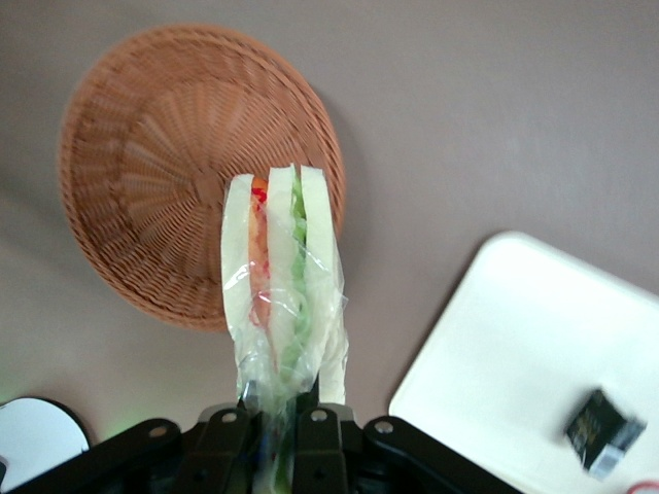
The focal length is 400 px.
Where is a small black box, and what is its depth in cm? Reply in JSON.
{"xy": [607, 430], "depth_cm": 40.3}
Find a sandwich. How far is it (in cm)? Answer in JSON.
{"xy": [280, 279], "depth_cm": 14.8}
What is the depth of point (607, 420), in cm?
40.7
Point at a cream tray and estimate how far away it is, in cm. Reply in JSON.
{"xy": [515, 351], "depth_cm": 43.6}
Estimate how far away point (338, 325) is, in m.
0.155
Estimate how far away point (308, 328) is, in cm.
14.3
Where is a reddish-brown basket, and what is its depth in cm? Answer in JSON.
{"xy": [155, 175], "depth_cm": 43.1}
